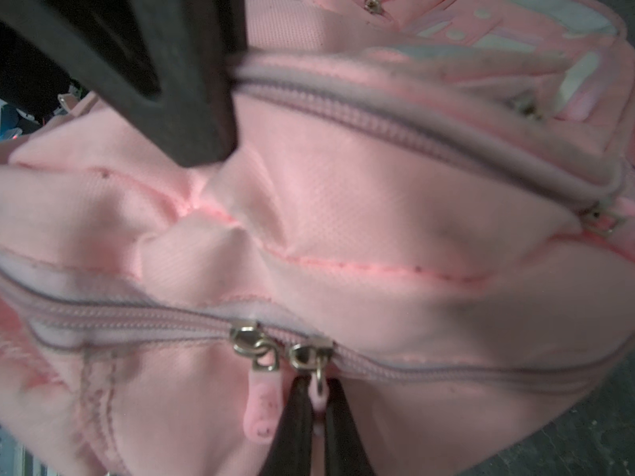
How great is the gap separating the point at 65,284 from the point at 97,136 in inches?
1.45

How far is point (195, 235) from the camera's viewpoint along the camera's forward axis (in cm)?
6.5

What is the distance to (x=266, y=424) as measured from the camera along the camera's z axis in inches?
2.89

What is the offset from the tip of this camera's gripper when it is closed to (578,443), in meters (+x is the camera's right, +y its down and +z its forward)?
(0.208, 0.102, 0.117)

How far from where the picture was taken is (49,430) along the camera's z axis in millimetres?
75

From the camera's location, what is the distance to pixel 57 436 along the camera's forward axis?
75 mm

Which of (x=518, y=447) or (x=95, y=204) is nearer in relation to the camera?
(x=95, y=204)

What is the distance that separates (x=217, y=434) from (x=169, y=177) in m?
0.07

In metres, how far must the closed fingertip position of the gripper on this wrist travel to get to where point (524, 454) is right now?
0.23

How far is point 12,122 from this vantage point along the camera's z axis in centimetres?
28.2

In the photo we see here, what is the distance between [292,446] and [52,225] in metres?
0.08

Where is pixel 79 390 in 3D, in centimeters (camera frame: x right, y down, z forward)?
(-6.5, 3.9, 7.3)

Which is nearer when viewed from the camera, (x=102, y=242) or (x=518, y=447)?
(x=102, y=242)

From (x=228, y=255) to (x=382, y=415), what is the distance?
65mm

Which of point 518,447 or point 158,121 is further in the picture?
point 518,447

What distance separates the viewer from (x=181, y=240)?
66mm

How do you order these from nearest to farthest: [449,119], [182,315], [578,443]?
[449,119] < [182,315] < [578,443]

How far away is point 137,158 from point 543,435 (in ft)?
1.04

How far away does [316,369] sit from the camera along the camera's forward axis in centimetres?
7.7

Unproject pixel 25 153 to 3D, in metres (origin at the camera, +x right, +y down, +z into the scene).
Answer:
(-0.082, -0.022, 0.075)

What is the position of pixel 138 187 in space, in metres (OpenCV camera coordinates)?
(-0.047, -0.012, 0.070)

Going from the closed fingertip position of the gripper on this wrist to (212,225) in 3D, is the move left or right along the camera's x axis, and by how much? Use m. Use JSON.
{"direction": "left", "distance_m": 0.024}

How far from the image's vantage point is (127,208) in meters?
0.07

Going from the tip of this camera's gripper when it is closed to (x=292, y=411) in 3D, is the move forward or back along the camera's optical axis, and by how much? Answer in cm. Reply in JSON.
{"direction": "back", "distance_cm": 1.9}

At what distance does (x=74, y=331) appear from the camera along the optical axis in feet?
0.23

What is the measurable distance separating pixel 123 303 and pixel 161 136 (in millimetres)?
43

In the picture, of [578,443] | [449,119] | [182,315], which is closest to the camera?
[449,119]
